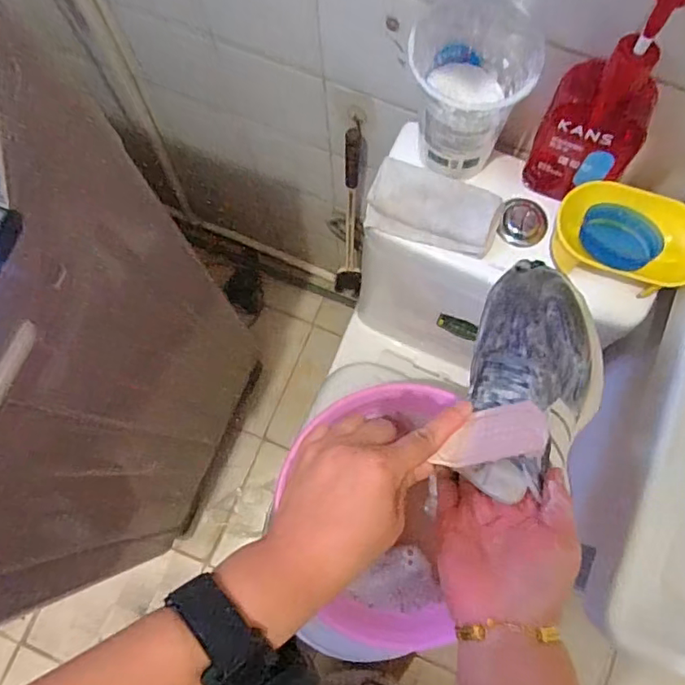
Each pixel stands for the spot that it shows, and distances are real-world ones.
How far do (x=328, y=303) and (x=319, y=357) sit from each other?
0.495 ft

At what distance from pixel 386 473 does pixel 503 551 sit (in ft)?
0.320

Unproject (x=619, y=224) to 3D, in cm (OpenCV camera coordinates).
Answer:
(28.6, -12.0, 54.5)

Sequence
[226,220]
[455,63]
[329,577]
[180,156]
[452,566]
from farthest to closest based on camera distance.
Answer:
[226,220]
[180,156]
[455,63]
[452,566]
[329,577]

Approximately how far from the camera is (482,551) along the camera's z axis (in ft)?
1.135

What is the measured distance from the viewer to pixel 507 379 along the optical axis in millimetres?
410

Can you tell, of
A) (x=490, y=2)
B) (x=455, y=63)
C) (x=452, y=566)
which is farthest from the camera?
(x=455, y=63)

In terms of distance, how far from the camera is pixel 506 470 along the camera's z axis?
1.237 feet

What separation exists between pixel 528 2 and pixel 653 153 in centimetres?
23.4

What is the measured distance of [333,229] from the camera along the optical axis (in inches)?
43.25

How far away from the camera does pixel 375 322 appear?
93.5 cm

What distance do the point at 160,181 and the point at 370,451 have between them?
1.055m

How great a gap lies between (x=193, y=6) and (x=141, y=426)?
0.637 meters

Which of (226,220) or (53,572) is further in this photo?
(226,220)

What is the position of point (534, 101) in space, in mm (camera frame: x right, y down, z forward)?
(224, -280, 627)

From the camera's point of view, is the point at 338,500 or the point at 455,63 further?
the point at 455,63

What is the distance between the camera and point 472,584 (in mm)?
329

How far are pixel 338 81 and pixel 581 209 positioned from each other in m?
0.350

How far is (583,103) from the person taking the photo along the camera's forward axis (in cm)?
50.2

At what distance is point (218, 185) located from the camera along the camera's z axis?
1.229m

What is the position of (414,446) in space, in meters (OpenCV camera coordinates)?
(0.048, 0.069, 0.350)

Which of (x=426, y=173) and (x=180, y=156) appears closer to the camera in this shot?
(x=426, y=173)

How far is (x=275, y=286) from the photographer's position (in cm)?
139.6
